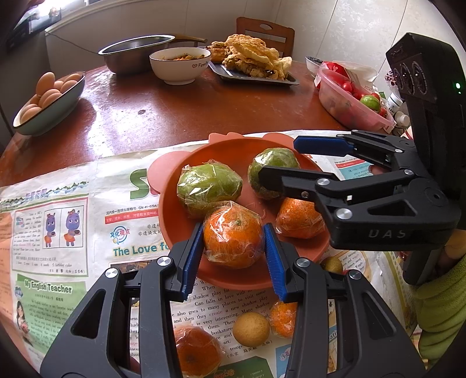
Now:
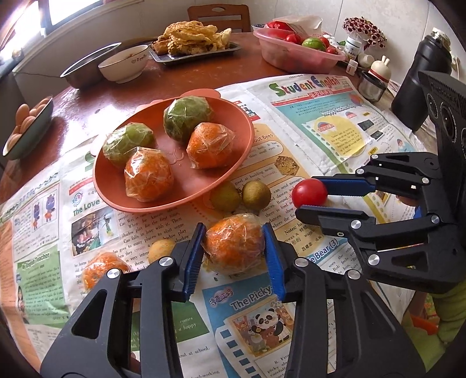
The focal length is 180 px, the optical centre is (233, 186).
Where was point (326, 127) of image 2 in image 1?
hidden
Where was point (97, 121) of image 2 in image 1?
[143, 127]
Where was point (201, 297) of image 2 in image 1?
[274, 354]
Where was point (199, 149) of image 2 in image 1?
[301, 224]
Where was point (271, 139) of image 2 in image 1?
hidden
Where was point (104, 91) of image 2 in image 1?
[147, 87]
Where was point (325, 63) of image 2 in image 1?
[377, 126]
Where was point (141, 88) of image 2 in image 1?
[197, 101]
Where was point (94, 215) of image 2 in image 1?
[148, 264]
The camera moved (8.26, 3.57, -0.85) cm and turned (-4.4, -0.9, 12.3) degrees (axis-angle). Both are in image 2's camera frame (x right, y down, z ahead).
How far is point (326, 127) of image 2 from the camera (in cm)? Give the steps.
Same point in image 1: hidden, so can't triangulate
Estimated depth ≈ 20.9 cm
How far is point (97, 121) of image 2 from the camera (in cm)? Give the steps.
Same point in image 1: (143, 127)
Lens distortion: too large to triangulate
Estimated depth ≈ 21.0 cm
